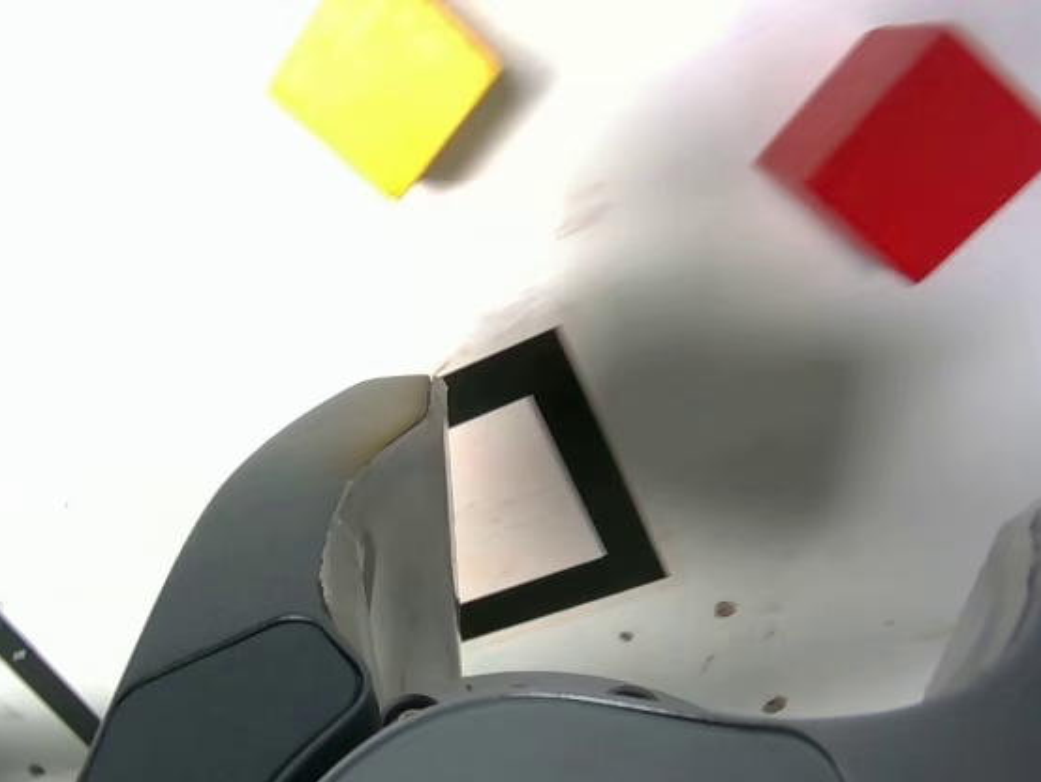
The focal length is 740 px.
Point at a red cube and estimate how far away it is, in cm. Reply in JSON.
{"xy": [917, 140], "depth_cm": 16.2}
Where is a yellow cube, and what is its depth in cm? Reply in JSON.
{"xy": [382, 76], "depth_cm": 16.7}
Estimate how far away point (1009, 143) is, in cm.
16.1
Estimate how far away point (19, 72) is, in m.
0.212
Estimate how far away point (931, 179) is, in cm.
16.5
